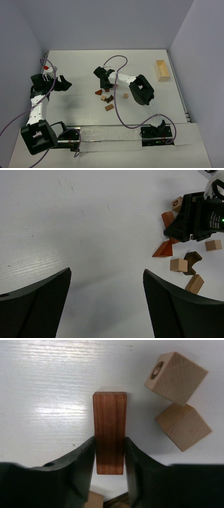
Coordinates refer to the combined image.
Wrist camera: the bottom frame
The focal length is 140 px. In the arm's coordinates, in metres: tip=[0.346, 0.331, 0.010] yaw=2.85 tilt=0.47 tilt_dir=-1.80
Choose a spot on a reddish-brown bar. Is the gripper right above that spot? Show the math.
Reddish-brown bar: at (109, 432)
Spot straight below the gripper: (109, 440)
Error right in the image: about 0.000 m
Error up in the image: about 0.016 m
Image right, in the arm's axes = (cos(yaw), sin(yaw)) = (cos(2.85), sin(2.85)) = (-0.958, 0.287)
Image up, in the arm's axes = (-sin(yaw), cos(yaw)) = (-0.287, -0.958)
Move = error right * image right + error up * image up = 0.000 * (-0.958, 0.287) + 0.016 * (-0.287, -0.958) = (-0.005, -0.015) m
Target = tip + move = (0.346, 0.331) + (-0.005, -0.015) = (0.341, 0.316) m
Distance to move = sqrt((-0.005)^2 + (-0.015)^2) = 0.016 m
Lined up (within 0.02 m)? 0.016 < 0.02, so yes
